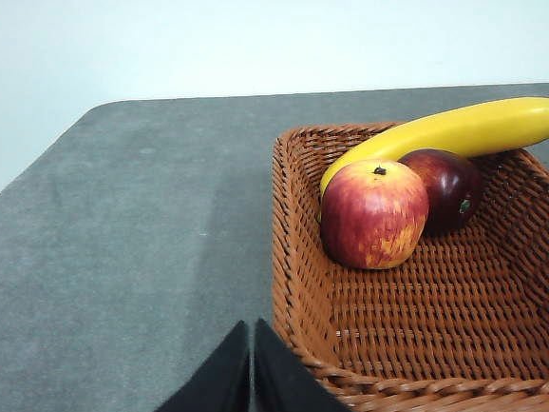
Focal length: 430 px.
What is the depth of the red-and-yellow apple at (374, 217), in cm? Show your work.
Actual size ≈ 7.5 cm
Endpoints: (374, 159), (374, 268)
Size in pixels = 268 − 159 = 109 px
Distance = focal length × actual size / size in pixels = 430 × 7.5 / 109 = 29.6 cm
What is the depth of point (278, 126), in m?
0.585
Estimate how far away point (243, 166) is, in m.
0.481
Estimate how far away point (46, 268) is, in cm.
34.5
